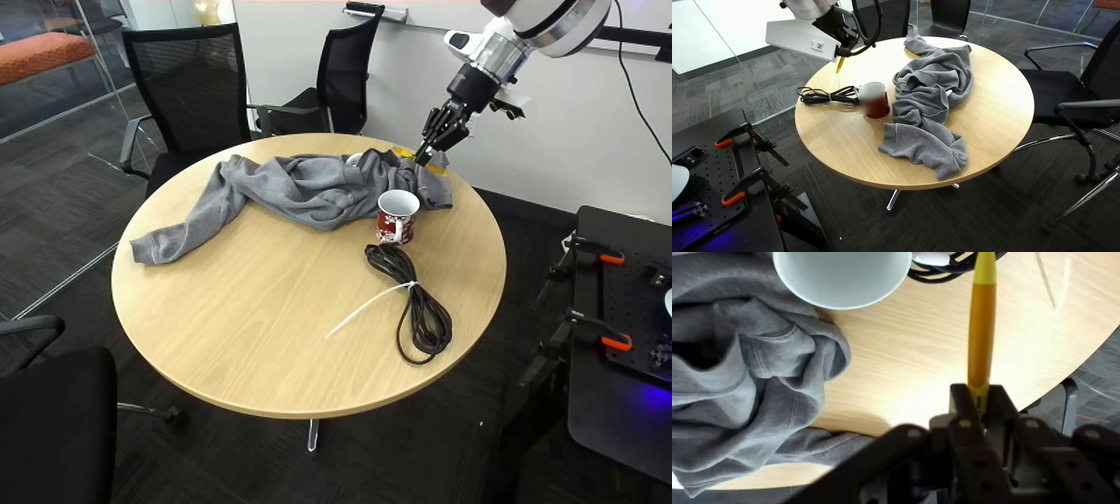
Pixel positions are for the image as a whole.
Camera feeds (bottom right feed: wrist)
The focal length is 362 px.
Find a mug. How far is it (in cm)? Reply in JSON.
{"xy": [844, 264], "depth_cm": 29.8}
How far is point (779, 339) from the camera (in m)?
0.336
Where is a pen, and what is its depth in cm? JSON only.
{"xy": [980, 323], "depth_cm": 15.0}
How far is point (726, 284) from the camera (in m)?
0.290
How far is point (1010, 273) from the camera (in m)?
0.427
